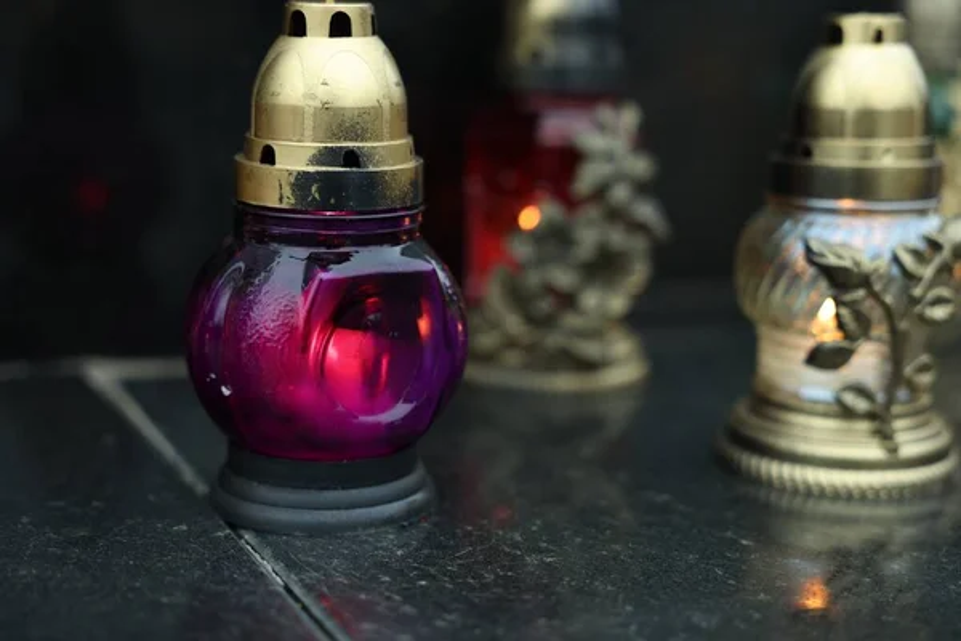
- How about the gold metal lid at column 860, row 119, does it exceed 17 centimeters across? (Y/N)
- N
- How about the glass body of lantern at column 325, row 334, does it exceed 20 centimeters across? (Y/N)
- N
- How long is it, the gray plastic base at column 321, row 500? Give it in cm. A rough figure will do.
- Best guess, 8 centimeters.
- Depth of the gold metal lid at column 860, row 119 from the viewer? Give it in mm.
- 921 millimeters.
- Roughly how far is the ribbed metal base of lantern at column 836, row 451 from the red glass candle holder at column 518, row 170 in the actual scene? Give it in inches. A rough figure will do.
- I'd say 10 inches.
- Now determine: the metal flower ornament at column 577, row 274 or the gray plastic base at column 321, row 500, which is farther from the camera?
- My answer is the metal flower ornament.
